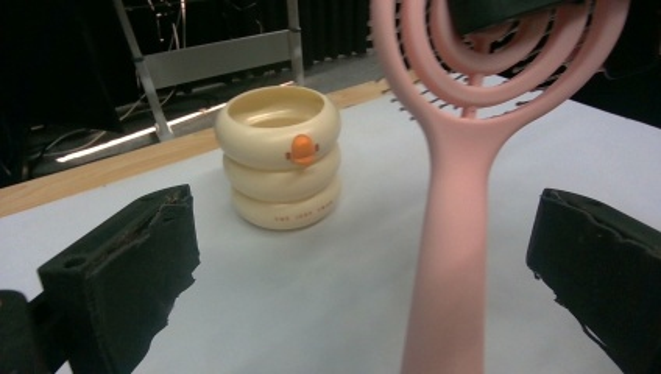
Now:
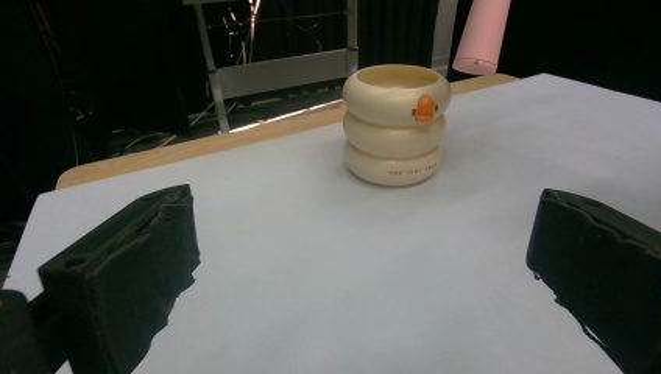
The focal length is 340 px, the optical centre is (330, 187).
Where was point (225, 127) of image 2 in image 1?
[161, 120]
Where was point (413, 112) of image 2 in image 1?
[288, 156]
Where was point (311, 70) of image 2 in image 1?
[251, 54]
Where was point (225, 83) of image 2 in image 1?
[156, 71]
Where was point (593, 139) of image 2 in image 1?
[506, 151]
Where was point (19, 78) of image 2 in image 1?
out of view
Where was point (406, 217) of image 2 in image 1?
[293, 272]
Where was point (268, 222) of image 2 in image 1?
hidden
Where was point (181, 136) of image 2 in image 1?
[112, 132]
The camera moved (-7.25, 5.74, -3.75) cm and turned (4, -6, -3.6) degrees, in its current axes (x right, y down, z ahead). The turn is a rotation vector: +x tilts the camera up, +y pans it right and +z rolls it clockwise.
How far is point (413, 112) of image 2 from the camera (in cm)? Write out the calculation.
Same point in image 1: (288, 156)
Lens distortion: small
Corrected for the turn = (288, 156) rotated by (-4, 6, 3.6) degrees = (325, 179)
Shift in x = 325 - 413 = -88 px
Pixels from centre = 325 - 330 = -5 px
Depth = (focal length * move right - pixels from centre * move ahead) / shift = (340 * (-7.25) - (-5) * (-3.75)) / (-88) = (-2465 - 18.75) / (-88) = -2483.75 / (-88) = 28.2 cm
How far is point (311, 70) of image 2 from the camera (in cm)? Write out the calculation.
Same point in image 1: (251, 54)
Lens distortion: small
Corrected for the turn = (251, 54) rotated by (-4, 6, 3.6) degrees = (297, 79)
Shift in x = 297 - 311 = -14 px
Pixels from centre = 297 - 330 = -33 px
Depth = (focal length * move right - pixels from centre * move ahead) / shift = (340 * (-7.25) - (-33) * (-3.75)) / (-14) = (-2465 - 123.75) / (-14) = -2588.75 / (-14) = 184.9 cm
